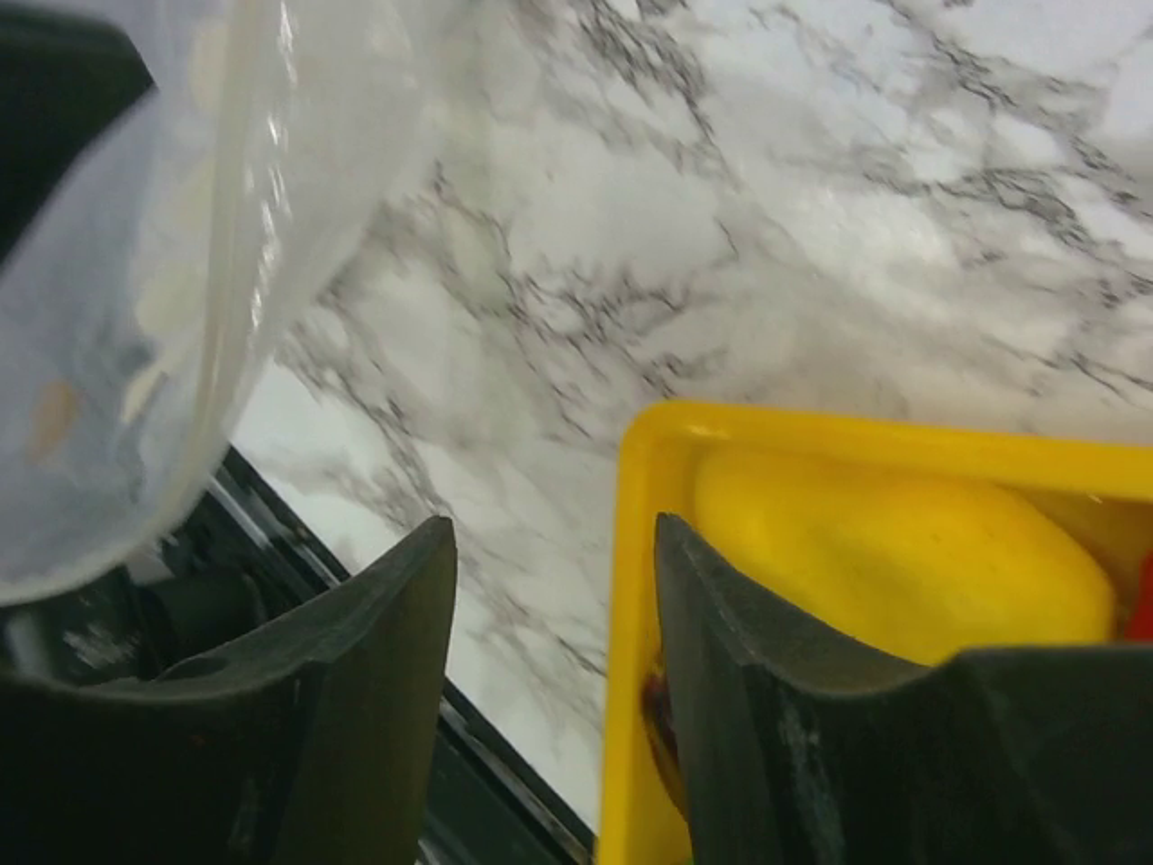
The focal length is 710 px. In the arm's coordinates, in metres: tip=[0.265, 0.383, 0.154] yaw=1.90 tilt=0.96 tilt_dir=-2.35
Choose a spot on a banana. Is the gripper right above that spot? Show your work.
Banana: pixel (903, 550)
Spot straight below the gripper: (712, 485)
Offset right in the image ~ 0.058 m
Offset up in the image ~ -0.013 m
Image right, in the arm's axes = (cos(yaw), sin(yaw)) = (cos(1.90), sin(1.90)) = (-0.323, 0.946)
Image up, in the arm's axes = (-sin(yaw), cos(yaw)) = (-0.946, -0.323)
Move = offset right * image right + offset up * image up = 0.058 * (-0.323, 0.946) + (-0.013) * (-0.946, -0.323) = (-0.006, 0.059) m
New position = tip + move = (0.265, 0.383) + (-0.006, 0.059) = (0.259, 0.442) m
Length of the move = sqrt((-0.006)**2 + 0.059**2) = 0.059 m
Lined up (within 0.02 m)? 0.059 >= 0.02, so no
